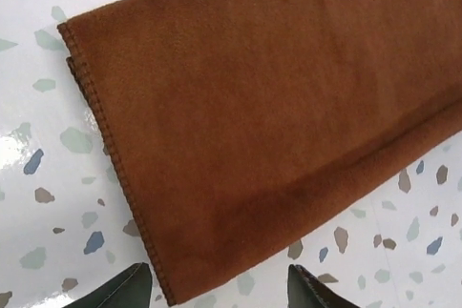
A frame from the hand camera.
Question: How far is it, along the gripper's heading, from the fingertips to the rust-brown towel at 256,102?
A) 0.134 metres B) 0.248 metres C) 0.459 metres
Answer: A

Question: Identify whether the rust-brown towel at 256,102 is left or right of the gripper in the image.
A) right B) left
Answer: A

